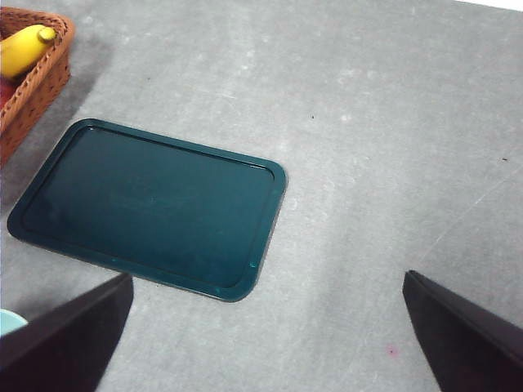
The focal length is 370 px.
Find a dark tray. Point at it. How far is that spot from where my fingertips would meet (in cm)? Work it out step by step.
Where the fingertips would meet: at (270, 283), depth ≈ 12.3 cm
Dark tray: at (155, 205), depth ≈ 39.9 cm
Forward = object depth − fingertip depth = 39.9 − 12.3 = 27.6 cm
Right of the fingertips ≈ -12.2 cm
Down from the fingertips ≈ -1.8 cm
Total distance = √(forward² + right² + down²) = √(27.6² + (-12.2)² + (-1.8)²) = 30.2 cm
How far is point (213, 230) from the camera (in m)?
0.383
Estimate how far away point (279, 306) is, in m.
0.349
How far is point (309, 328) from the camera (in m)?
0.339
